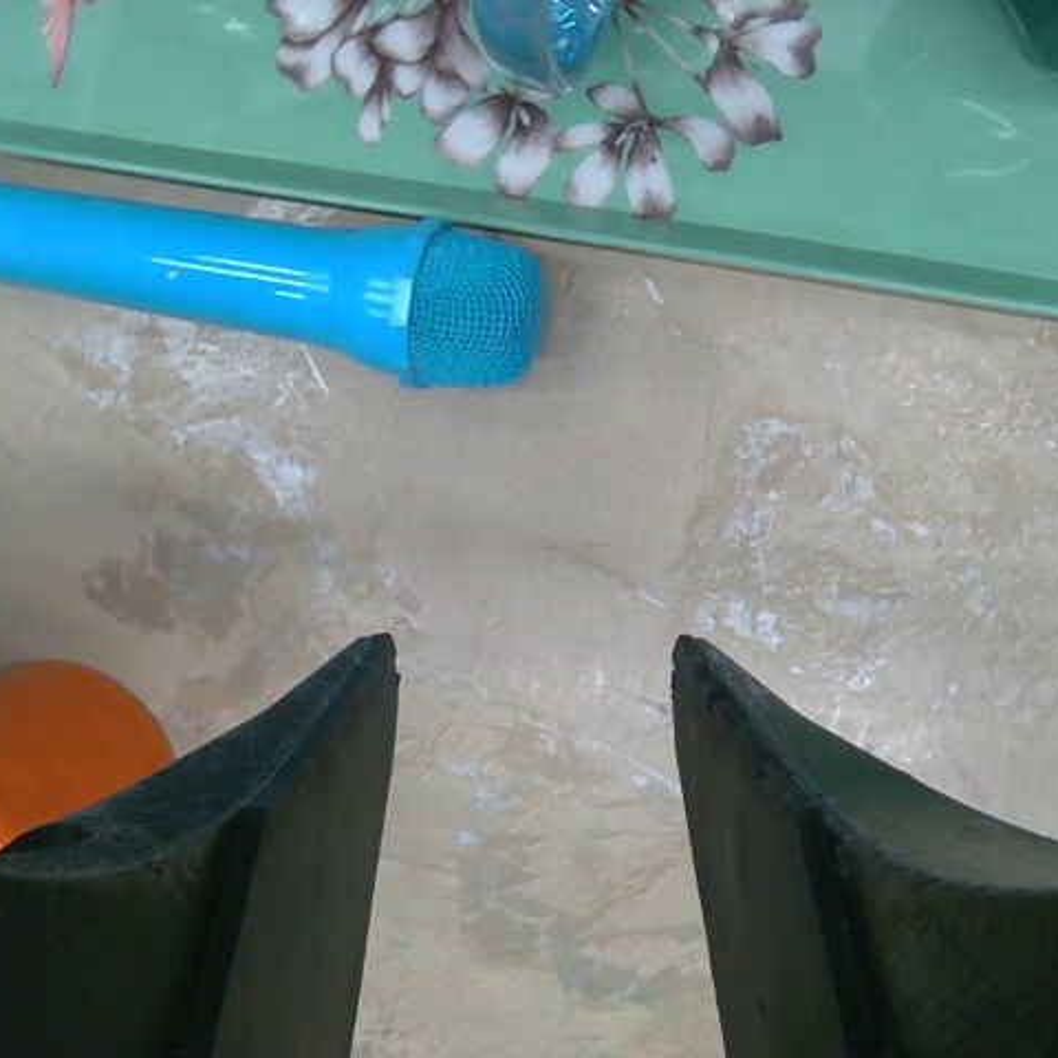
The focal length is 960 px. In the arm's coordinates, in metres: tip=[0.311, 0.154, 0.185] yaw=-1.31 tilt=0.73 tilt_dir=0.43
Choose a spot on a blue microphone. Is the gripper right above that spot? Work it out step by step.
Blue microphone: pixel (415, 296)
Spot straight below the gripper: (609, 571)
Error right in the image ≈ -0.051 m
Error up in the image ≈ 0.082 m
Image right, in the arm's axes = (cos(yaw), sin(yaw)) = (cos(-1.31), sin(-1.31)) = (0.258, -0.966)
Image up, in the arm's axes = (-sin(yaw), cos(yaw)) = (0.966, 0.258)
Move = error right · image right + error up · image up = -0.051 · (0.258, -0.966) + 0.082 · (0.966, 0.258) = (0.066, 0.070) m
New position = tip + move = (0.311, 0.154) + (0.066, 0.070) = (0.377, 0.224) m
Distance to move = √(0.066² + 0.070²) = 0.096 m
Lined up (within 0.02 m)? 0.096 ≥ 0.02, so no
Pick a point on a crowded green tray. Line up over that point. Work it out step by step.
Crowded green tray: pixel (836, 142)
Spot straight below the gripper: (609, 571)
Error right in the image ≈ 0.066 m
Error up in the image ≈ 0.131 m
Image right, in the arm's axes = (cos(yaw), sin(yaw)) = (cos(-1.31), sin(-1.31)) = (0.258, -0.966)
Image up, in the arm's axes = (-sin(yaw), cos(yaw)) = (0.966, 0.258)
Move = error right · image right + error up · image up = 0.066 · (0.258, -0.966) + 0.131 · (0.966, 0.258) = (0.144, -0.030) m
New position = tip + move = (0.311, 0.154) + (0.144, -0.030) = (0.455, 0.124) m
Distance to move = √(0.144² + (-0.030)²) = 0.147 m
Lined up already (within 0.02 m)? 0.147 ≥ 0.02, so no
